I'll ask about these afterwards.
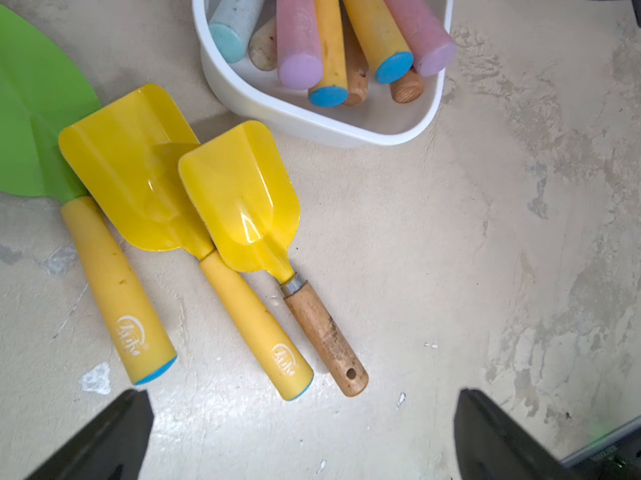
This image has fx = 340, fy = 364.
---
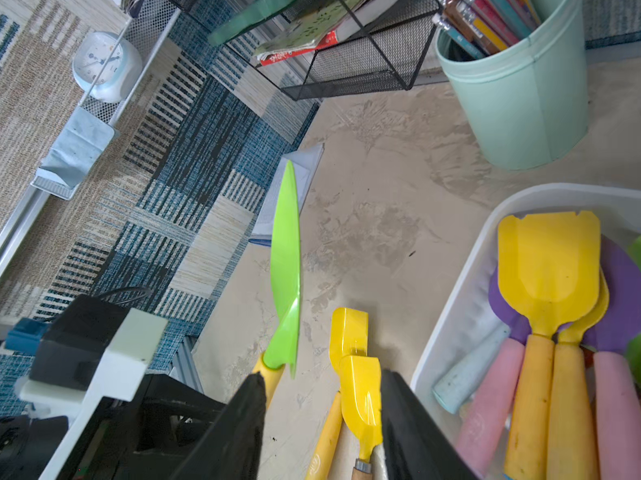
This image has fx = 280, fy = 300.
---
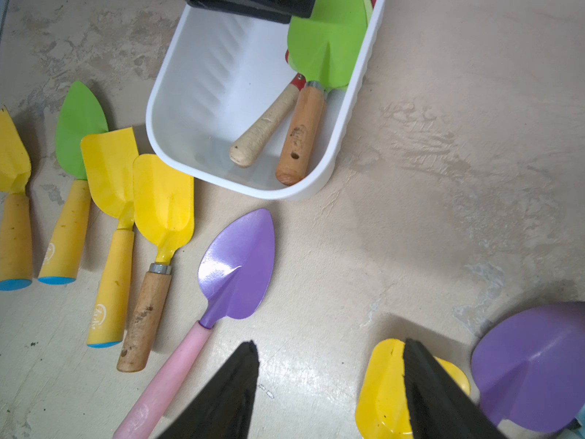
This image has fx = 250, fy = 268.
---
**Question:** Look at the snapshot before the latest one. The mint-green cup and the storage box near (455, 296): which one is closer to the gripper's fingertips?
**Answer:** The storage box.

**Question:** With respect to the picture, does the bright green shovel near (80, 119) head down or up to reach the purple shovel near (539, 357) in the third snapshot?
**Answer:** Down.

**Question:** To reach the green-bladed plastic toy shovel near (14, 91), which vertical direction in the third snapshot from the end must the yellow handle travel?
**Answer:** Up.

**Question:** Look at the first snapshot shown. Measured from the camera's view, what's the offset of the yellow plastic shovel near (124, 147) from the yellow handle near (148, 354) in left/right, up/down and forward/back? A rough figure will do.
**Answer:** Left 1 inch, up 4 inches and forward 1 inch.

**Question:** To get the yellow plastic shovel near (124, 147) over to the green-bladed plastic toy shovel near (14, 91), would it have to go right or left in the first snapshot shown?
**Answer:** Left.

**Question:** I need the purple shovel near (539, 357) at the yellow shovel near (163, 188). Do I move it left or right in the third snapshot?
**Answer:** Left.

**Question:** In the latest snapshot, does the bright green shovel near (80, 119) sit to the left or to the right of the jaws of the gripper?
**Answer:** Left.

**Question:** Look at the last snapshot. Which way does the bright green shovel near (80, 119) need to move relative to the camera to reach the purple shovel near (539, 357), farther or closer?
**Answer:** Closer.

